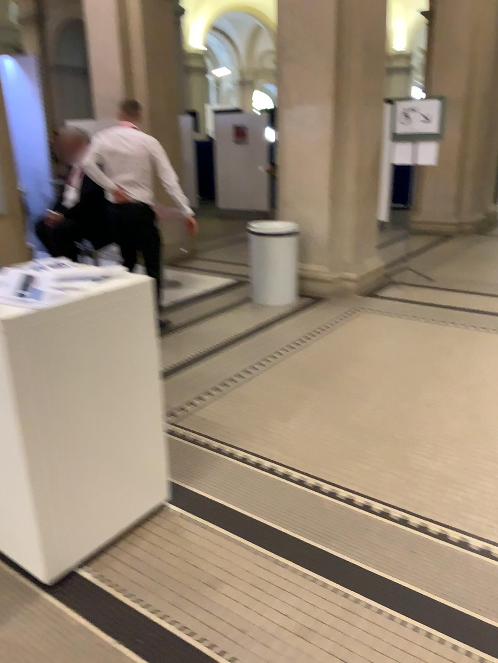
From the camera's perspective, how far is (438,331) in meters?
4.39

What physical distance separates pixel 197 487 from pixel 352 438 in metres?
0.86

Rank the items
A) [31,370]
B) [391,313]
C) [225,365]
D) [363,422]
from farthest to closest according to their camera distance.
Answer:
1. [391,313]
2. [225,365]
3. [363,422]
4. [31,370]

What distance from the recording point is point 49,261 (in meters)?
2.11

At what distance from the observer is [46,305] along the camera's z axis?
1.70m

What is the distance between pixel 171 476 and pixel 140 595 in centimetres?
73

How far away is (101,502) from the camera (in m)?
2.06

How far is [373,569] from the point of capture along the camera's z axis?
1980 mm

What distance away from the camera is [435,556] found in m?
2.04

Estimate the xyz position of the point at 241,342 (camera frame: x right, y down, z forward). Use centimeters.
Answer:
(-7, 9, 422)

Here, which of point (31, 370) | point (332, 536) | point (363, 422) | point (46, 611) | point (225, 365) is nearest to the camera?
point (31, 370)

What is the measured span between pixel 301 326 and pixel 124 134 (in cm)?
200

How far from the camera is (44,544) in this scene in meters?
1.86

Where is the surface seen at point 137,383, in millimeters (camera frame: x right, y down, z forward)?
(-427, 204, 2105)

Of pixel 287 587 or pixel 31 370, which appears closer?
pixel 31 370

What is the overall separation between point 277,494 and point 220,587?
0.57 m

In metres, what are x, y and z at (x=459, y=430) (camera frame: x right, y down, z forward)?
(1.10, 0.53, 2.91)

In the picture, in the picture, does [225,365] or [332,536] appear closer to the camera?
[332,536]

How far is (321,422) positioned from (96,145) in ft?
8.69

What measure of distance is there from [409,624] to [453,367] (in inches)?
87.6

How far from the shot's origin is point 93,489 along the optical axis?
2020 millimetres

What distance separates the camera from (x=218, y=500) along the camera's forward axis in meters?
2.38
